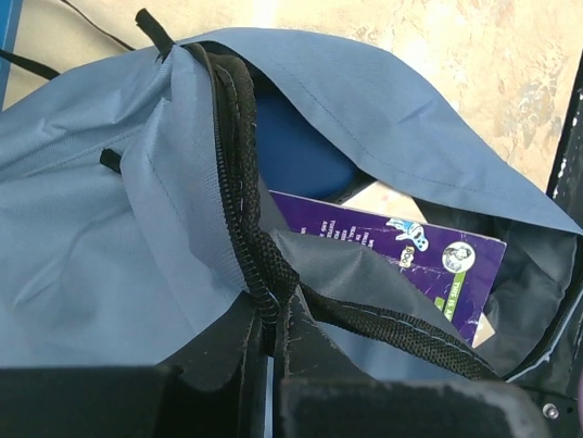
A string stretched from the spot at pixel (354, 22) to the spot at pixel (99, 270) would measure 29 cm.
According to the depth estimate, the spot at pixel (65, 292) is 29 cm from the camera.
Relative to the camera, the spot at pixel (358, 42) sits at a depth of 33 cm.
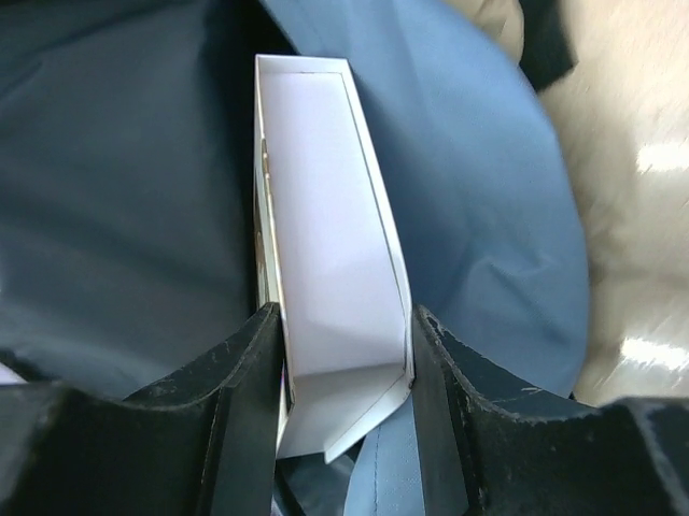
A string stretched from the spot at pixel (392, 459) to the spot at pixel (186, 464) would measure 14 cm.
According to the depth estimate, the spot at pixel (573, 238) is 18 cm from the camera.
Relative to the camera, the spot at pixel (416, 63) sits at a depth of 19 cm.
